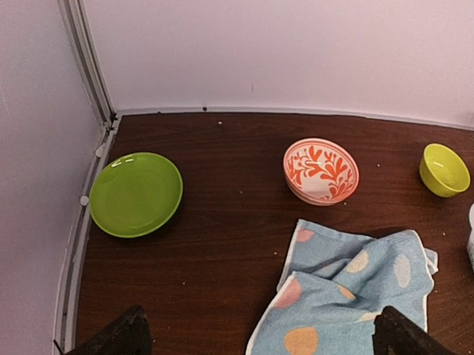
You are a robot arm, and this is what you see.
required lateral move for the light blue dotted towel seen at (339, 280): right
sideways offset of the green plate seen at (136, 193) from fingertips: left by 19.5 cm
jaw tips to the green plate seen at (136, 193) forward along the gripper's axis: 29.1 cm
the light blue dotted towel seen at (339, 280) forward distance from tips along the gripper's pointing direction: 18.5 cm
